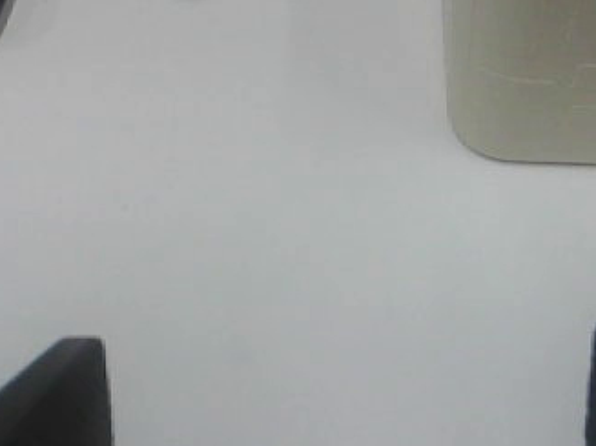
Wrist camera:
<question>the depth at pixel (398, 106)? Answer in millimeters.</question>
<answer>Close to 480mm.</answer>
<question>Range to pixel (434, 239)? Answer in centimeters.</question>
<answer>Its depth is about 43.1cm.</answer>
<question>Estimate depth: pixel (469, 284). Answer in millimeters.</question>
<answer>The depth is 416mm.</answer>
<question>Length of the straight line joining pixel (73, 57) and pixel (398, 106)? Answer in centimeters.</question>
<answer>Close to 18.1cm.</answer>
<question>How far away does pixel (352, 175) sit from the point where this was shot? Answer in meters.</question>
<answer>Somewhere near 0.454m.</answer>
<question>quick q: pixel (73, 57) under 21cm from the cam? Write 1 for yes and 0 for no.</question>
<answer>0</answer>
